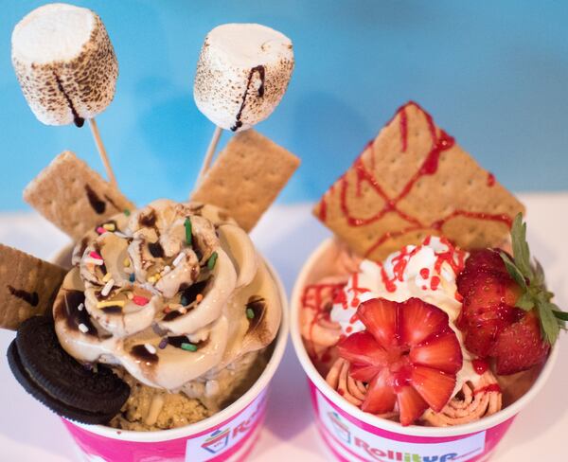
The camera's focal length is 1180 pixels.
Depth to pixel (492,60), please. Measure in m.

0.479 m

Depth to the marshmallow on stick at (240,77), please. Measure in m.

0.402 m

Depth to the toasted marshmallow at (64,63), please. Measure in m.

0.386 m

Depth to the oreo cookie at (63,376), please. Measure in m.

0.397 m

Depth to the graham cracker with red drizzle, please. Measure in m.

0.469 m

